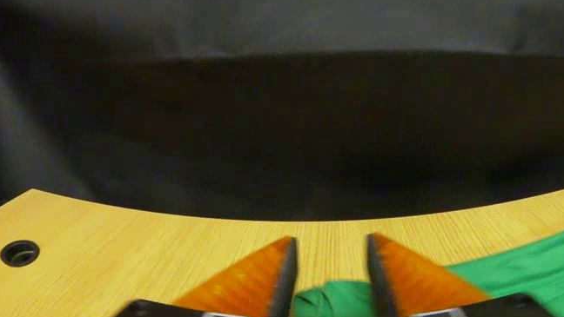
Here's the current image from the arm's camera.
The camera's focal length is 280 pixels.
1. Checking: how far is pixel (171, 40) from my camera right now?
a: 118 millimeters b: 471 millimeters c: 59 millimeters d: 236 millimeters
d
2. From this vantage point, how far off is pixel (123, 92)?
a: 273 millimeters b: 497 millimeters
a
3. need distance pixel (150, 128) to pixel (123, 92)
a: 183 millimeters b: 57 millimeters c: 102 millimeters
b
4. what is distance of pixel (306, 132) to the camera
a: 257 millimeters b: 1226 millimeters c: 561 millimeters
a
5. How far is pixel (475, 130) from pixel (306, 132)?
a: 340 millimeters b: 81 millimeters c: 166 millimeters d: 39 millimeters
c
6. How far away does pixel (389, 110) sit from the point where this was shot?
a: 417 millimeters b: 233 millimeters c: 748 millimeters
b
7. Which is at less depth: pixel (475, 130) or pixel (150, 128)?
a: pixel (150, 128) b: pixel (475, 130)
b
